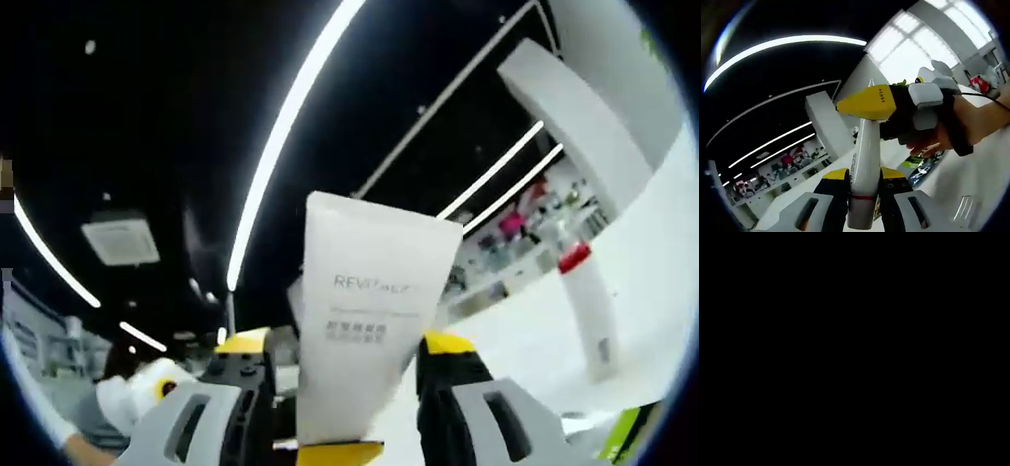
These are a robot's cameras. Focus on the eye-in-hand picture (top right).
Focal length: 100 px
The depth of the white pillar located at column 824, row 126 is 276.1 cm.
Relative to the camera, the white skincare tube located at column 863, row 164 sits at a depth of 8.7 cm.
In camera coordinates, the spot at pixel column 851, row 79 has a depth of 318.4 cm.
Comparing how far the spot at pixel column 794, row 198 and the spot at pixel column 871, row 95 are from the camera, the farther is the spot at pixel column 794, row 198.
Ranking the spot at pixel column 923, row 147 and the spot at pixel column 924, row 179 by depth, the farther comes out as the spot at pixel column 924, row 179.
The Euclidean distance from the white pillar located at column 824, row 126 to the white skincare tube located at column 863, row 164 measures 285.5 cm.
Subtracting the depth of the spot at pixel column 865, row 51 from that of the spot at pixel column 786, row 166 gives 99.0 cm.
